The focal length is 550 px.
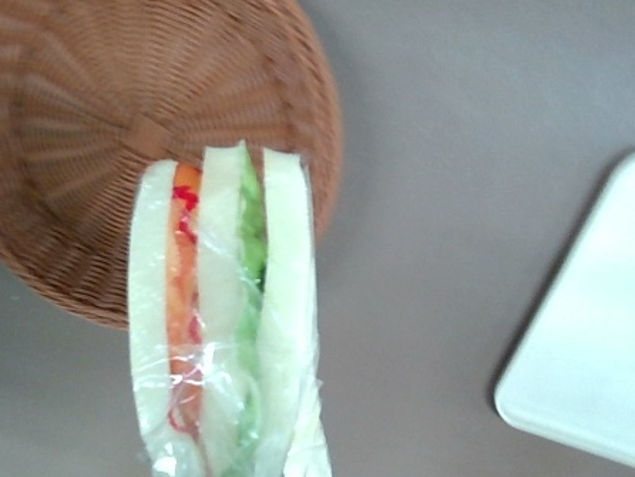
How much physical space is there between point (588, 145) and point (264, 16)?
26.6 cm

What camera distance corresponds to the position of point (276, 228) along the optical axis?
140mm

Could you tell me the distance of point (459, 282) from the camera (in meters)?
0.475

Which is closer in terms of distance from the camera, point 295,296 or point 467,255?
point 295,296

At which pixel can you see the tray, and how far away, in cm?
[621,350], 48.8 cm

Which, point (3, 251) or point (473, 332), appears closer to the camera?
point (3, 251)

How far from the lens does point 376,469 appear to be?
1.742 feet

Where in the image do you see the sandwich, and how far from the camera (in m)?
(225, 323), 0.130 m

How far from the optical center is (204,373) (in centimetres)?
12.6

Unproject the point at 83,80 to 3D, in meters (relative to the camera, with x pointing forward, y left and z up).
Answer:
(0.425, 0.178, 0.119)

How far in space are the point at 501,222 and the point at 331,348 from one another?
0.597 ft

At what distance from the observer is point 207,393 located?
0.124m

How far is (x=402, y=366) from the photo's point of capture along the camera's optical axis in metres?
0.498

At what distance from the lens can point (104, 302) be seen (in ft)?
1.439

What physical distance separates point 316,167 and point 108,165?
6.74 inches

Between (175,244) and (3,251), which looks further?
(3,251)

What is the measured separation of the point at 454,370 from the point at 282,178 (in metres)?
0.401

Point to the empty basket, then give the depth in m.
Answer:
[60, 121], 0.433 m

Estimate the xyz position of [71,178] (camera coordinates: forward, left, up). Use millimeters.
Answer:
(445, 198, 48)

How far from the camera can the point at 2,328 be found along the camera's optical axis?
0.497 m
